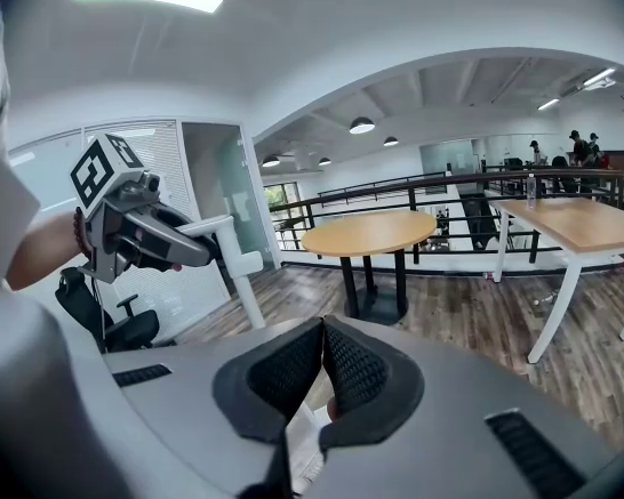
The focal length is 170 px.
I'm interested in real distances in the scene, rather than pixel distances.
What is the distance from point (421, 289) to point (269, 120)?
2859mm

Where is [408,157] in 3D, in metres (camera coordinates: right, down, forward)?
(4.016, -3.819, 5.927)

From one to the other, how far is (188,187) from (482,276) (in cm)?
333.3

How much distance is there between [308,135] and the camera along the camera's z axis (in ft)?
18.406

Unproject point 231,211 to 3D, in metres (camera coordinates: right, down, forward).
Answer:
(-1.452, -0.652, 2.918)

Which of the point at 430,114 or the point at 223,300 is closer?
the point at 223,300

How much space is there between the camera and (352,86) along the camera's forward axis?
1335 mm

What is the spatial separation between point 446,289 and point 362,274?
95.9 centimetres

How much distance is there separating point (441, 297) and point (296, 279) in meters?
1.736

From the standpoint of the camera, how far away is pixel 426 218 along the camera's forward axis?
1.055m

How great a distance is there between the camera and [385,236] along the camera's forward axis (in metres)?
0.930

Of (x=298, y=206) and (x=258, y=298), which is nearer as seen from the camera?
(x=258, y=298)

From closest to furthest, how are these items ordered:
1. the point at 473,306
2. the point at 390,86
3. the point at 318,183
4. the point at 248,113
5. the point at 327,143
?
the point at 473,306 < the point at 248,113 < the point at 390,86 < the point at 327,143 < the point at 318,183

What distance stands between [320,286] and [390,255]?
3.200ft

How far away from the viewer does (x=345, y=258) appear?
121.2 centimetres

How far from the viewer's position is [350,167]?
725.0 centimetres

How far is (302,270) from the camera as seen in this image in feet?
8.509

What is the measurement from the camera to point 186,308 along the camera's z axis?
1.760 metres

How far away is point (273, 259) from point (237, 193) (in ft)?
4.147

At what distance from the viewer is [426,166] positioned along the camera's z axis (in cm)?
595.8

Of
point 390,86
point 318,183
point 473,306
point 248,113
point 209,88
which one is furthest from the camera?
point 318,183

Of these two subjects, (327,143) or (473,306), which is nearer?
(473,306)

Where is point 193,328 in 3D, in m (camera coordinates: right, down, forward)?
(-1.350, 0.920, 1.724)
